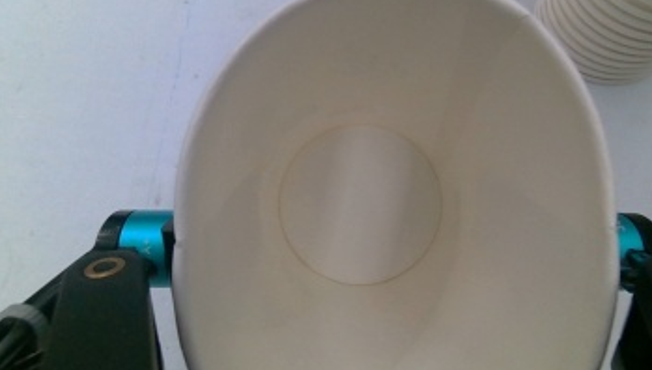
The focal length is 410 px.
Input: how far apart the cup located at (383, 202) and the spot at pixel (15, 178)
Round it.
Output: approx. 20 cm
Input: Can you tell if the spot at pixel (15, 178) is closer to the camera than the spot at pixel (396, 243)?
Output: nope
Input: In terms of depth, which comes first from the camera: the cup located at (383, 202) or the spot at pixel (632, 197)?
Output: the cup located at (383, 202)
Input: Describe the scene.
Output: The view looks down into a large whitish cup held between two black and teal gripper fingers. A pale surface lies behind it, and a ribbed white object that looks like a stack of cups is at the top right.
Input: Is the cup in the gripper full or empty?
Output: Empty
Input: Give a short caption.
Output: A robot gripper holds a white cup above a pale surface.
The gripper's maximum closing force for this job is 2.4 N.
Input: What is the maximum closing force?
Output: The maximum closing force is 2.4 N.
